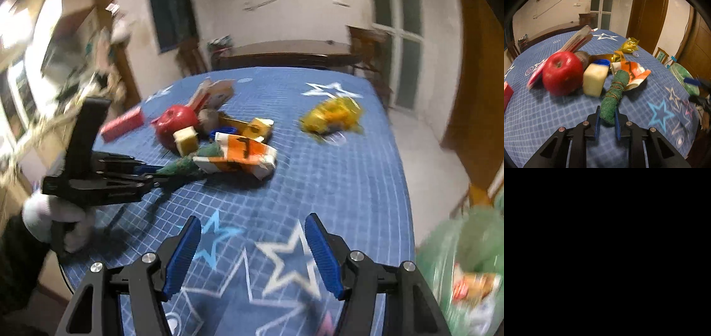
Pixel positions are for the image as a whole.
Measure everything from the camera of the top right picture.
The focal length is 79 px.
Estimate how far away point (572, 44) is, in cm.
12.5
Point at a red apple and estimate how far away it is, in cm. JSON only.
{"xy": [562, 73], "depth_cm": 9.8}
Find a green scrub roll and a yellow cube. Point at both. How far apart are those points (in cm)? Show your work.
Green scrub roll: at (613, 96), depth: about 11.7 cm
Yellow cube: at (594, 80), depth: about 11.3 cm
Difference across the image: about 3.6 cm
Depth difference = 11.7 - 11.3 = 0.4 cm
Total distance = sqrt(difference across the image^2 + depth difference^2) = sqrt(3.6^2 + 0.4^2) = 3.6 cm
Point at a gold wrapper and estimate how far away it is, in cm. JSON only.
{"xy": [628, 45], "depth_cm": 24.5}
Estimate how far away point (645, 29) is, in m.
1.266
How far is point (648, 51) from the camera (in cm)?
148.9
